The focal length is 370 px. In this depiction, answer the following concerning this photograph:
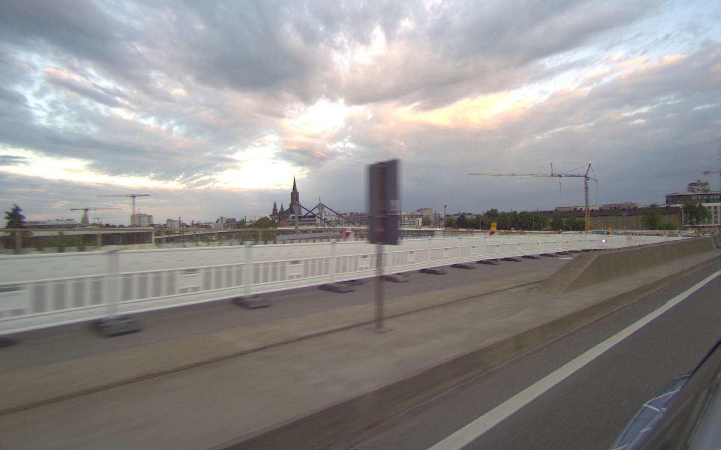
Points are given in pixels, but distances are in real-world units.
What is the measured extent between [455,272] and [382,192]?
800 centimetres

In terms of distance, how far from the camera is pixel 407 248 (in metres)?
10.7

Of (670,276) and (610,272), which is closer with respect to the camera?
(610,272)

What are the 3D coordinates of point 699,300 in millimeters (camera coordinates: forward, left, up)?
(6940, -6409, -1431)

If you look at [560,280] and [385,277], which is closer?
[560,280]

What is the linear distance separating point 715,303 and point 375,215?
687 cm

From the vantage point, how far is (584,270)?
7.25 metres

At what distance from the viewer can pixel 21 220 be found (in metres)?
31.7

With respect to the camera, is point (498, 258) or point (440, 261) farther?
point (498, 258)

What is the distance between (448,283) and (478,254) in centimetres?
569

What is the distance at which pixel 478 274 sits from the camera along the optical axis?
1111 cm

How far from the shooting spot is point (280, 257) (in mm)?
7403

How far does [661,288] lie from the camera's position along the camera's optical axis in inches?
320

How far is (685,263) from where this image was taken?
1117 cm

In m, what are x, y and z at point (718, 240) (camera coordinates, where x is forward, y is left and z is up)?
(17.44, -16.98, -0.91)

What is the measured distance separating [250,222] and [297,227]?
47.7 m

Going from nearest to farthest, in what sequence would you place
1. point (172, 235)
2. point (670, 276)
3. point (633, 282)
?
point (633, 282)
point (670, 276)
point (172, 235)

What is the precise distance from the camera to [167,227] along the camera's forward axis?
13995 millimetres

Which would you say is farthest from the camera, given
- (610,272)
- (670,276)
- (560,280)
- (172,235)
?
(172,235)

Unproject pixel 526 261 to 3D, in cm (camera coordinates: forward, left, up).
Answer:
(1537, -704, -163)

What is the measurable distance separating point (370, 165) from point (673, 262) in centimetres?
1185

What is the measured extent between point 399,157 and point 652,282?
23.1 feet

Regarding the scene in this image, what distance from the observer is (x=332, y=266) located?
8.52m
